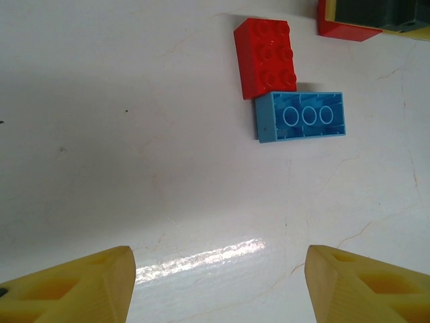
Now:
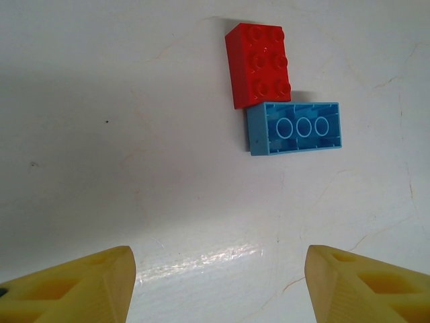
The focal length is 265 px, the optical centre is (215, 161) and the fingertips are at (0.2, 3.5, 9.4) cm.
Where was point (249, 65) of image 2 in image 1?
[257, 57]
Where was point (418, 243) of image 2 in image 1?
[422, 231]
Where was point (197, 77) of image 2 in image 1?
[208, 70]
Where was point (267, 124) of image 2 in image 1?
[275, 112]
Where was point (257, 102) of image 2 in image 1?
[265, 92]
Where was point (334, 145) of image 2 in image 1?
[339, 132]
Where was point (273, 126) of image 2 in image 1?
[280, 114]
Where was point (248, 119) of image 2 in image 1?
[256, 108]
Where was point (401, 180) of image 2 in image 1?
[405, 168]
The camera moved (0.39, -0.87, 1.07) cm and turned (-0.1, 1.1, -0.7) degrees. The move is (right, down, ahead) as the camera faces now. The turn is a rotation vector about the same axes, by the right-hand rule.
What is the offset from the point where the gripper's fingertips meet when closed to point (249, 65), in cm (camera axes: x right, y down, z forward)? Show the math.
Match in image 1: (257, 57)
Lens distortion: small
Corrected for the turn = (257, 57) rotated by (0.1, -1.1, 0.7) degrees = (253, 57)
Parallax in y = 57 - 65 = -8 px, too small to triangulate
Depth ≈ 15.5 cm
Right of the camera = (x - centre x) × depth / focal length = (249 - 215) × 15.5 / 265 = 2.0 cm
Down from the camera = (y - centre y) × depth / focal length = (65 - 161) × 15.5 / 265 = -5.6 cm
Offset = (right, down, depth) - fingertips = (2.0, -5.6, 15.5) - (0.2, 3.5, 9.4) = (1.8, -9.1, 6.1) cm
Is that point where the fingertips would close? no
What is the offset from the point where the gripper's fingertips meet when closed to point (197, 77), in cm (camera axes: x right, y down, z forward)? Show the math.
Match in image 1: (208, 70)
Lens distortion: small
Corrected for the turn = (208, 70) rotated by (0.1, -1.1, 0.7) degrees = (204, 69)
Parallax in y = 69 - 77 = -8 px, too small to triangulate
Depth ≈ 16.1 cm
Right of the camera = (x - centre x) × depth / focal length = (197 - 215) × 16.1 / 265 = -1.1 cm
Down from the camera = (y - centre y) × depth / focal length = (77 - 161) × 16.1 / 265 = -5.1 cm
Offset = (right, down, depth) - fingertips = (-1.1, -5.1, 16.1) - (0.2, 3.5, 9.4) = (-1.3, -8.6, 6.7) cm
Is that point where the fingertips would close? no
